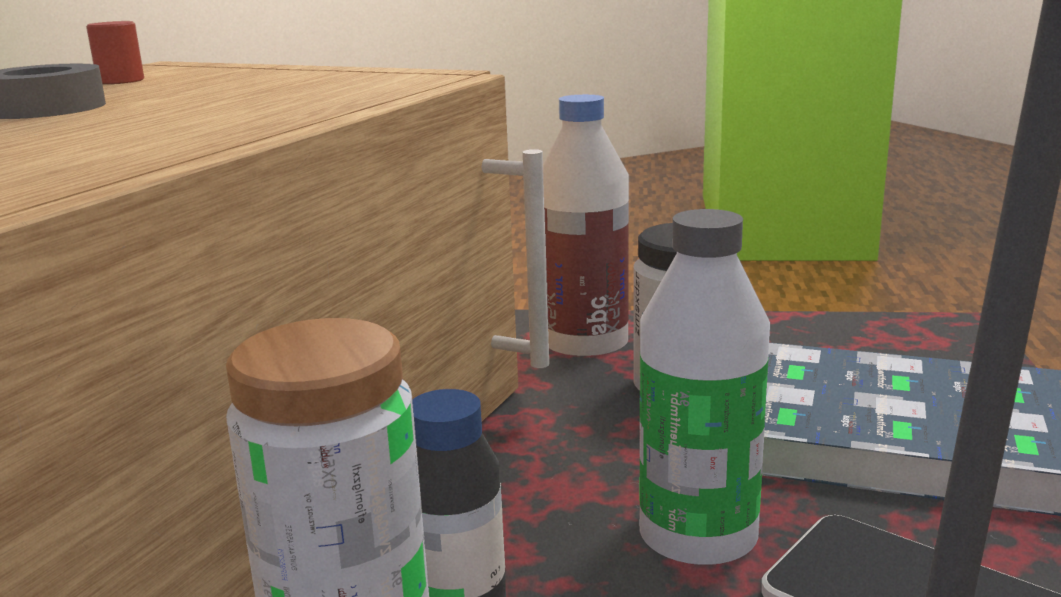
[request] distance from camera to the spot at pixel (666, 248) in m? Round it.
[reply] Approximately 0.57 m.
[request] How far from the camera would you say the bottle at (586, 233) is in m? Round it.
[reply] Roughly 0.65 m.
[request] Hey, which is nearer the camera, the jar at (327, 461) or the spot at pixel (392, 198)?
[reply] The jar at (327, 461), I think.
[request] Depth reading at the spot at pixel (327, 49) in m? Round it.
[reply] Maybe 3.51 m.
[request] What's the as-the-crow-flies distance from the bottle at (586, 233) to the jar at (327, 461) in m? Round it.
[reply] approx 0.37 m
